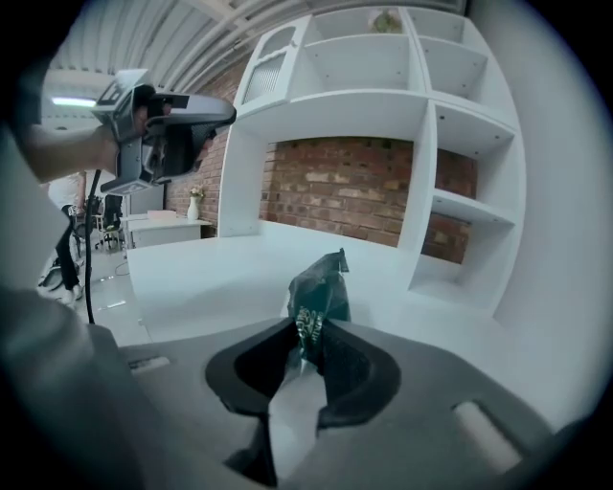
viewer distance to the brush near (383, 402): Not in the image.
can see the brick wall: Yes.
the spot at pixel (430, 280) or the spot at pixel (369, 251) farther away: The spot at pixel (369, 251).
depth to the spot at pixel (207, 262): 34.6 centimetres.
